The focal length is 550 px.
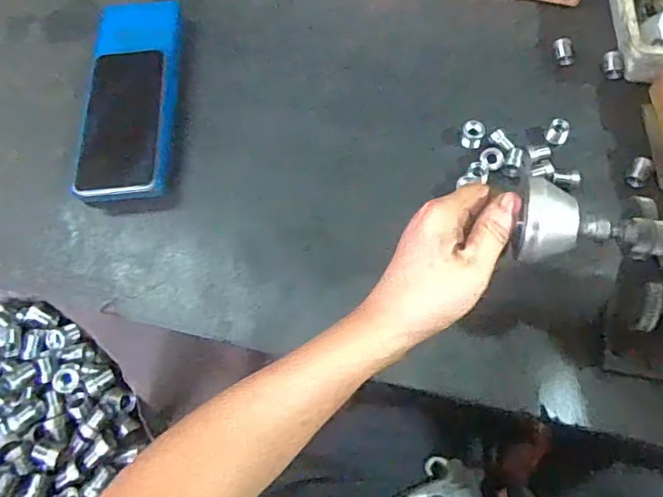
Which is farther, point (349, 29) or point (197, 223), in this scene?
point (349, 29)

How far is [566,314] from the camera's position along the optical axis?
0.474 metres

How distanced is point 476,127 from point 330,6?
0.836ft

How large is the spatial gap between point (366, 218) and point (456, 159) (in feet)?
0.355

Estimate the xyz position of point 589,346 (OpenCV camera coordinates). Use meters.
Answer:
(0.210, 0.077, 0.466)

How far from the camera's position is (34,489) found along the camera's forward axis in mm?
462

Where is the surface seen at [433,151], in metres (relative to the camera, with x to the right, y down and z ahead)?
(0.103, -0.099, 0.546)

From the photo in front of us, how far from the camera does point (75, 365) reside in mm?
521

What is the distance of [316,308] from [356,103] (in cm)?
21.9

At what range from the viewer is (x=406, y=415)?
0.599 meters

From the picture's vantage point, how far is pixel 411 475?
58.7 centimetres

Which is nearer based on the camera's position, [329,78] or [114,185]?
[114,185]

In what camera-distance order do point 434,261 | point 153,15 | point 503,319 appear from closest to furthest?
point 434,261 < point 503,319 < point 153,15

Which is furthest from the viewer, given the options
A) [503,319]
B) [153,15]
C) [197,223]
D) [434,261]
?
[153,15]

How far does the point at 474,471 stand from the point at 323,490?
14.9 cm

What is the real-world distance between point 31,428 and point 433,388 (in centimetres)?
33.7

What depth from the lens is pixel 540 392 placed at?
461 millimetres

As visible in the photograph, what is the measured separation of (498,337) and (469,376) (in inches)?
1.63

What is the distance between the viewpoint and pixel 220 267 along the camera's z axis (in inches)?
20.38

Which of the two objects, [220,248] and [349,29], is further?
[349,29]

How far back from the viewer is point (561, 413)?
454 millimetres

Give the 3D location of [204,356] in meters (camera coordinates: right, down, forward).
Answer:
(-0.248, 0.203, 1.117)

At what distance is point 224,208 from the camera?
53.8 centimetres
